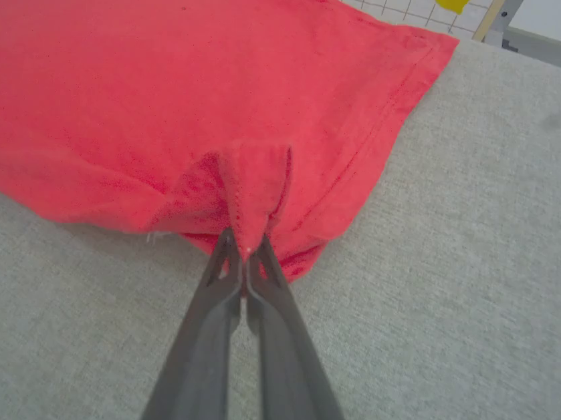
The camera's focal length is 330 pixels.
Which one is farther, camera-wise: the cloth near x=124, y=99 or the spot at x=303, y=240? The cloth near x=124, y=99.
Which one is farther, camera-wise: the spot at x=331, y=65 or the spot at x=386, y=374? The spot at x=331, y=65.
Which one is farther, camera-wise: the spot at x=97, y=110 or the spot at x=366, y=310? The spot at x=97, y=110.
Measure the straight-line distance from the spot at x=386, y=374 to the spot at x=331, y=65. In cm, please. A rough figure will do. 20 cm.
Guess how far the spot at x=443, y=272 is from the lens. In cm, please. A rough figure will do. 18 cm.
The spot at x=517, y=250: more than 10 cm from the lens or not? Yes.
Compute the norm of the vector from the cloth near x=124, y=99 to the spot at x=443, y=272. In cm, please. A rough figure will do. 22 cm.
